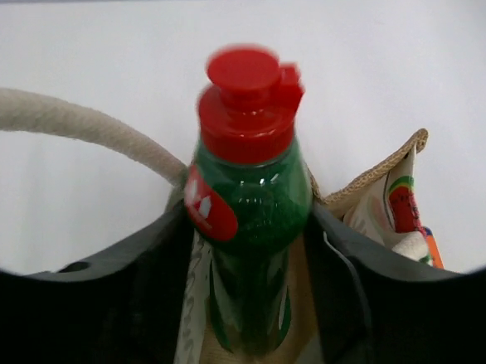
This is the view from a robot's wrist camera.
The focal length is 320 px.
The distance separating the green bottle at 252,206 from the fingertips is 43 mm.
